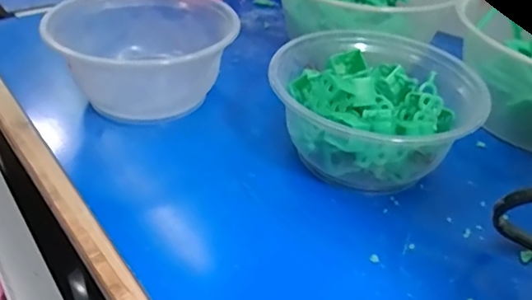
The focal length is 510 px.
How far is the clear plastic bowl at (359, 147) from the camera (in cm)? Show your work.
Opposite edges: (273, 92), (490, 92)
Actual size ≈ 14.5 cm
Apparent size = 490 − 273 = 217 px
Distance from the camera = focal length × actual size ÷ apparent size = 510 × 14.5 ÷ 217 = 34.1 cm
